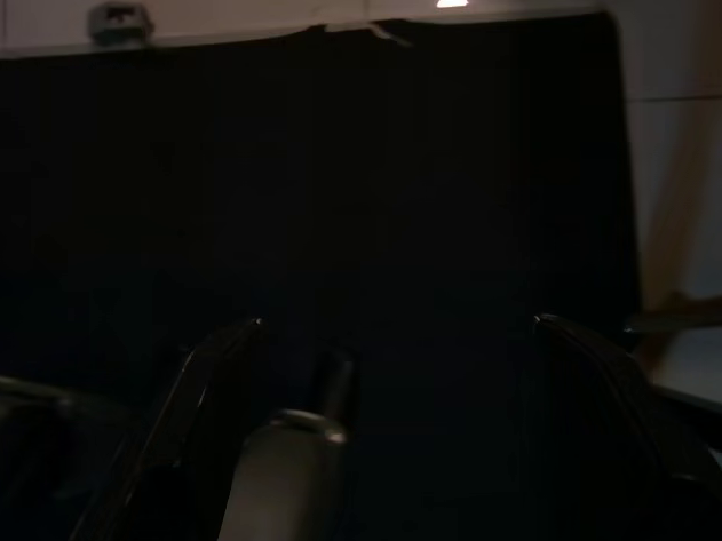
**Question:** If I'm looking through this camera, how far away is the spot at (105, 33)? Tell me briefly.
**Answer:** Relative to the camera, the spot at (105, 33) sits at a depth of 0.699 m.

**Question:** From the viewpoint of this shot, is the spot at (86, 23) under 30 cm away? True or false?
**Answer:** False.

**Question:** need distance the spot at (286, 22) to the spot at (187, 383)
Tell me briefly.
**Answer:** The estimated distance from the spot at (187, 383) to the spot at (286, 22) is 0.763 m.

